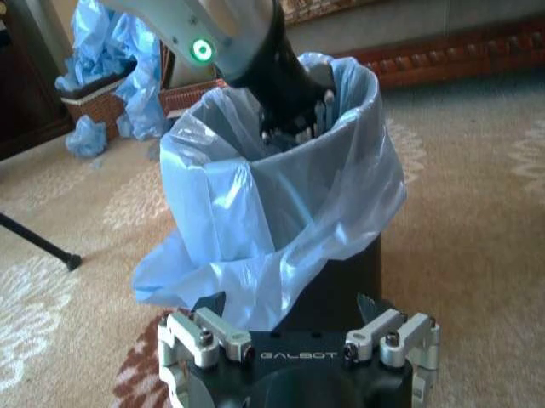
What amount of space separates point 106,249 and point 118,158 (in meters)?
0.57

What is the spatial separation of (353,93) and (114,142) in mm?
1368

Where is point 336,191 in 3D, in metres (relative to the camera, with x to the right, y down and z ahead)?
(0.046, -0.009, 0.209)

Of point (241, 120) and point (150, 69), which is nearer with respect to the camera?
point (241, 120)

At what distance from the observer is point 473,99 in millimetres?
763

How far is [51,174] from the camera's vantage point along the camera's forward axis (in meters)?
1.23

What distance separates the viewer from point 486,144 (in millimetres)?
615

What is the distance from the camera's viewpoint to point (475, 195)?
20.38 inches

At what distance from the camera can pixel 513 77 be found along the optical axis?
0.79 m

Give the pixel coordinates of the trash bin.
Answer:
[345,286]

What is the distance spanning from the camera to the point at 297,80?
29.2 centimetres

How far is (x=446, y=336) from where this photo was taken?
0.36 meters

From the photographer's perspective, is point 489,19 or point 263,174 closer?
point 263,174

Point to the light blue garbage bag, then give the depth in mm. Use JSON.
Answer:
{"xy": [255, 204], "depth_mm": 204}

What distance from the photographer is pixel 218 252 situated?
9.27 inches

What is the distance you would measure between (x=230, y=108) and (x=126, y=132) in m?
1.17

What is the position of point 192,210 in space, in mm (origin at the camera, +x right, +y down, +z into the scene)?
(-71, 1, 235)

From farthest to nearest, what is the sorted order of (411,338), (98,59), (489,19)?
(98,59) → (489,19) → (411,338)

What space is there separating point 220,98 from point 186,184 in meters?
0.15
